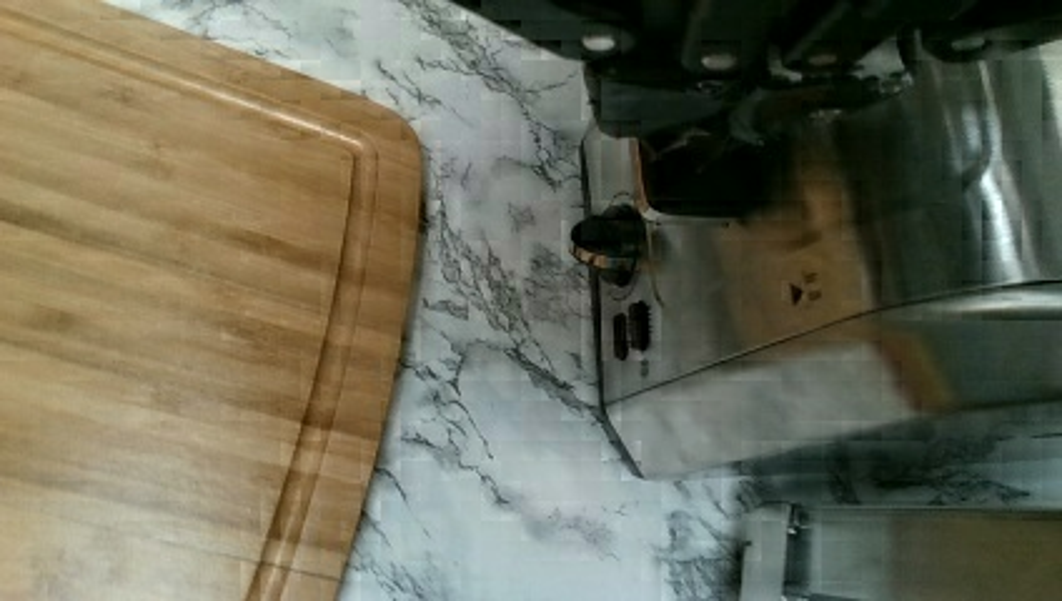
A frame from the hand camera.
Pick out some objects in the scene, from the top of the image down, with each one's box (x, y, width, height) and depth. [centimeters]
1. wooden cutting board: [0, 0, 421, 601], 26.2 cm
2. metallic silver box: [584, 45, 478, 433], 16.0 cm

